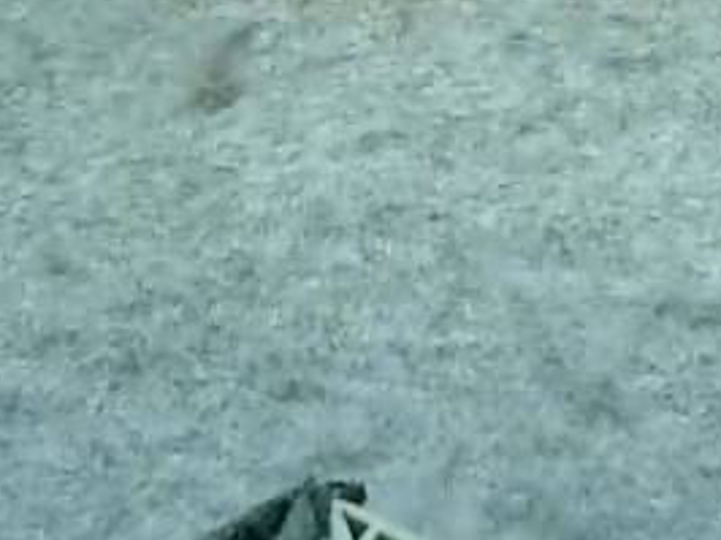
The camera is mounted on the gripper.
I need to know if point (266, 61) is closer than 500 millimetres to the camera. yes
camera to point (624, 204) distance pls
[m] 0.244 metres
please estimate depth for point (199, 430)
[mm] 222 millimetres
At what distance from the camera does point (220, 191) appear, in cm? 25.6 centimetres
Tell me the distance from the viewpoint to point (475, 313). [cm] 23.2 centimetres
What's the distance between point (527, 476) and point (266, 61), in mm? 119 millimetres
